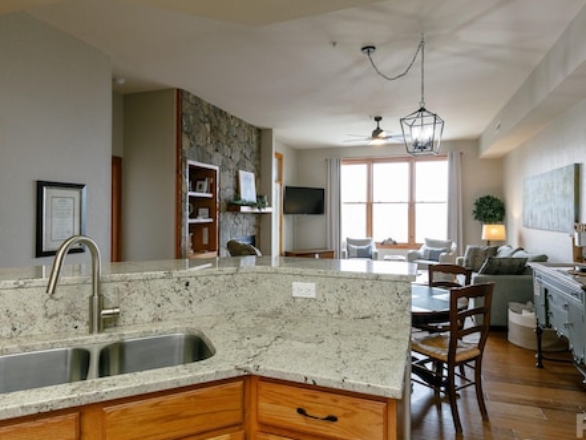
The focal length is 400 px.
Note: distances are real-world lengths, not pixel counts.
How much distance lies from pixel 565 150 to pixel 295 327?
450 cm

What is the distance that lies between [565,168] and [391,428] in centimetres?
455

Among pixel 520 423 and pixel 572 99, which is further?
pixel 572 99

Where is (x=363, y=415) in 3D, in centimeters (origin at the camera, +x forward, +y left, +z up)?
(115, -20, -55)

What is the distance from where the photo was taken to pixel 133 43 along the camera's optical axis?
3.48 m

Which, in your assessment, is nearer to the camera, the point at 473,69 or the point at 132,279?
the point at 132,279

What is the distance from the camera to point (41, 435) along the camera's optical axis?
1023mm

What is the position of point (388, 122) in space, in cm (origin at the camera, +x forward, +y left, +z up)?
(651, -156, 159)

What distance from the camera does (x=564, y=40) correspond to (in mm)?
3245

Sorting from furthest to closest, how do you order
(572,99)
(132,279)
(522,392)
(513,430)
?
(572,99) > (522,392) > (513,430) > (132,279)

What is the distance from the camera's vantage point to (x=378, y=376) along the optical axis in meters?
1.18

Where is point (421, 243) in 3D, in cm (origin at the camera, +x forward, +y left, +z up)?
(862, -276, -50)

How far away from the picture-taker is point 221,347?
55.3 inches

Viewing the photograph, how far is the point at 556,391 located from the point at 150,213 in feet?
14.4

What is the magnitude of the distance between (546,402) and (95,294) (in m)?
3.09

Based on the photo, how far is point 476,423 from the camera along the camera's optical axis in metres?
2.63

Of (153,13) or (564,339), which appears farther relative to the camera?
(564,339)

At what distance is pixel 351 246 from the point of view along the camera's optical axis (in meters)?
8.55

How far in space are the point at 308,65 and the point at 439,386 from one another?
10.1ft

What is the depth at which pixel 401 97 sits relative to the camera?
5123 mm

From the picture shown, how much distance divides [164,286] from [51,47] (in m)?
2.61

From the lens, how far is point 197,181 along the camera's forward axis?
18.3 feet

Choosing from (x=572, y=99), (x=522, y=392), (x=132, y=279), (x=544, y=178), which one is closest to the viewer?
(x=132, y=279)
